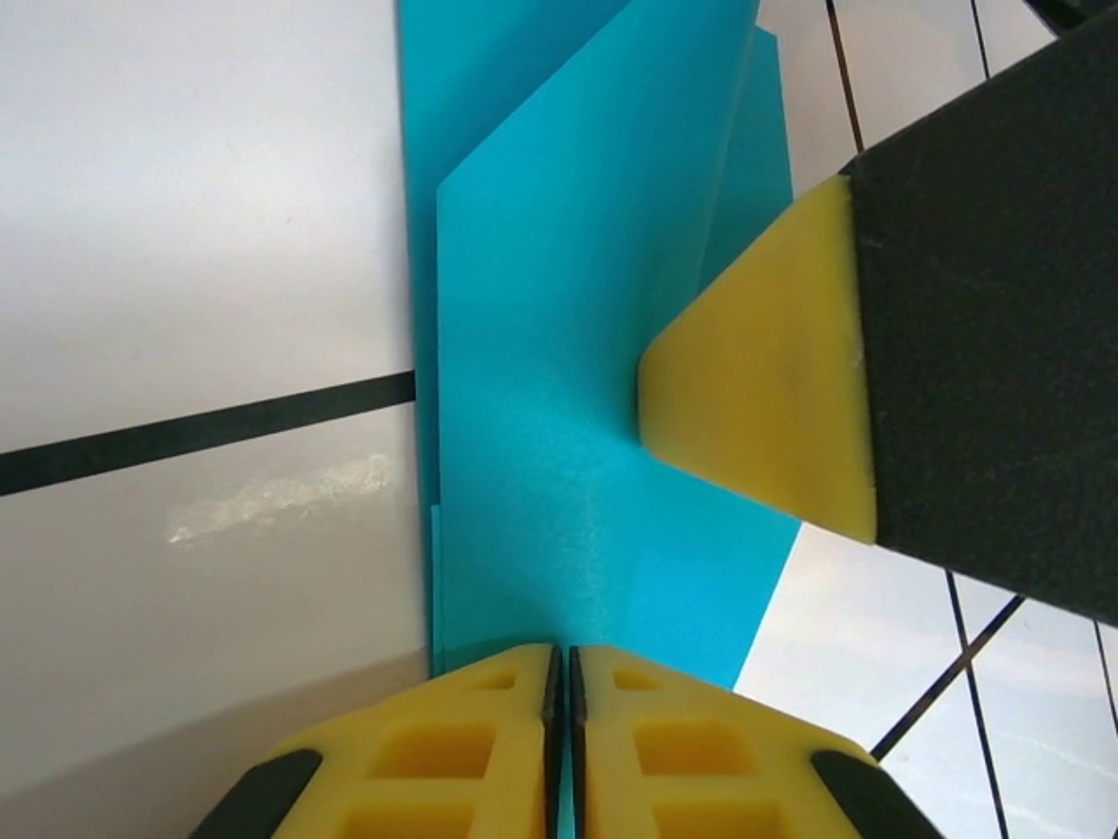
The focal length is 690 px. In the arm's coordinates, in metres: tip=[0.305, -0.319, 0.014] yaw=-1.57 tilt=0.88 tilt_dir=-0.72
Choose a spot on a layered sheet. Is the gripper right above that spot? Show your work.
Layered sheet: pixel (559, 350)
Going straight down, the gripper lands at: (533, 667)
Error right in the image ~ 0.000 m
Error up in the image ~ 0.046 m
Image right, in the arm's axes = (cos(yaw), sin(yaw)) = (cos(-1.57), sin(-1.57)) = (0.001, -1.000)
Image up, in the arm's axes = (-sin(yaw), cos(yaw)) = (1.000, 0.001)
Move = error right * image right + error up * image up = 0.000 * (0.001, -1.000) + 0.046 * (1.000, 0.001) = (0.046, 0.000) m
Target = tip + move = (0.305, -0.319) + (0.046, 0.000) = (0.351, -0.319) m
Length of the move = sqrt(0.046**2 + 0.000**2) = 0.046 m
Lined up (within 0.02 m)? 0.046 >= 0.02, so no
